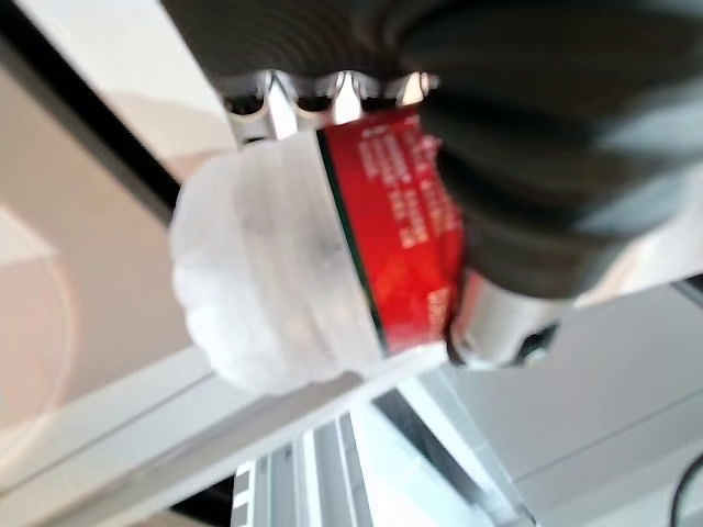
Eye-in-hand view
1. depth from camera for the spot at 527,306
Answer in m.
0.072 m
2. Given 0.029 m, is the spot at 379,63 nearer the camera than that? (Y/N)
N
3. depth from camera for the spot at 232,216
Answer in m.
0.090 m
4. depth of the spot at 467,363
Answer in m.
0.100 m
5. At what distance from the camera does the spot at 193,217 appear in m?
0.092 m
